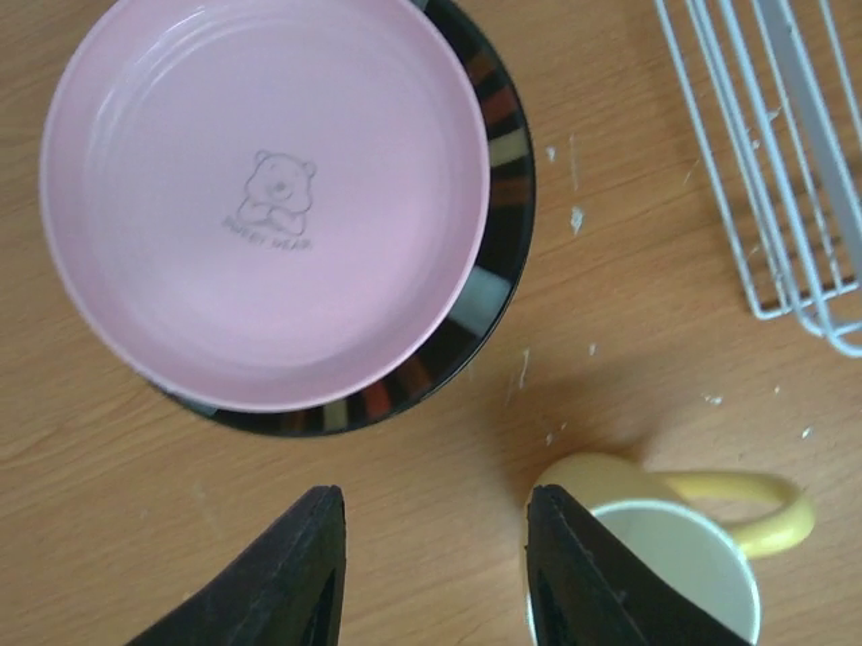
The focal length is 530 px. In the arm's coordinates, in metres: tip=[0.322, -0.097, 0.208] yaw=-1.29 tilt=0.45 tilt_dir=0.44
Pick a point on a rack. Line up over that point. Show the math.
Rack: at (750, 290)
Going straight down, the gripper lands at: (460, 391)
Error right in the image ≈ 0.154 m
Error up in the image ≈ 0.055 m
Image right, in the arm's axes = (cos(yaw), sin(yaw)) = (cos(-1.29), sin(-1.29)) = (0.277, -0.961)
Image up, in the arm's axes = (-sin(yaw), cos(yaw)) = (0.961, 0.277)
Move = error right · image right + error up · image up = 0.154 · (0.277, -0.961) + 0.055 · (0.961, 0.277) = (0.096, -0.133) m
New position = tip + move = (0.322, -0.097) + (0.096, -0.133) = (0.418, -0.230) m
Distance to move = √(0.096² + (-0.133)²) = 0.164 m
Lined up to begin with (within 0.02 m)? 0.164 ≥ 0.02, so no
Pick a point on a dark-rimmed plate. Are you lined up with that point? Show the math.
Dark-rimmed plate: at (500, 230)
Going straight down, the gripper lands at: (460, 391)
Error right in the image ≈ 0.019 m
Error up in the image ≈ 0.078 m
Image right, in the arm's axes = (cos(yaw), sin(yaw)) = (cos(-1.29), sin(-1.29)) = (0.277, -0.961)
Image up, in the arm's axes = (-sin(yaw), cos(yaw)) = (0.961, 0.277)
Move = error right · image right + error up · image up = 0.019 · (0.277, -0.961) + 0.078 · (0.961, 0.277) = (0.080, 0.003) m
New position = tip + move = (0.322, -0.097) + (0.080, 0.003) = (0.402, -0.094) m
Distance to move = √(0.080² + 0.003²) = 0.080 m
Lined up (within 0.02 m)? 0.080 ≥ 0.02, so no
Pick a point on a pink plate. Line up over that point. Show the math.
Pink plate: at (271, 201)
Going straight down, the gripper lands at: (460, 391)
Error right in the image ≈ -0.088 m
Error up in the image ≈ 0.096 m
Image right, in the arm's axes = (cos(yaw), sin(yaw)) = (cos(-1.29), sin(-1.29)) = (0.277, -0.961)
Image up, in the arm's axes = (-sin(yaw), cos(yaw)) = (0.961, 0.277)
Move = error right · image right + error up · image up = -0.088 · (0.277, -0.961) + 0.096 · (0.961, 0.277) = (0.068, 0.111) m
New position = tip + move = (0.322, -0.097) + (0.068, 0.111) = (0.390, 0.014) m
Distance to move = √(0.068² + 0.111²) = 0.130 m
Lined up to begin with (within 0.02 m)? 0.130 ≥ 0.02, so no
